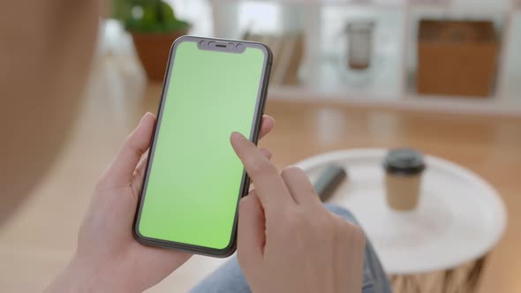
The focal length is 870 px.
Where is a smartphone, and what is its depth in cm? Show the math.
Pixel: (201, 144)
Endpoints: (178, 248), (226, 40)
Span in the image = √((226 - 178)² + (248 - 40)²) = 213 px
Physical span ≈ 14.0 cm
Distance from the camera = focal length · physical span / span in the image = 870 · 14.0 / 213 = 57.2 cm
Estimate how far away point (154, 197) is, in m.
0.570
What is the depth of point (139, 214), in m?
0.565
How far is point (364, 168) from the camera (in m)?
0.825
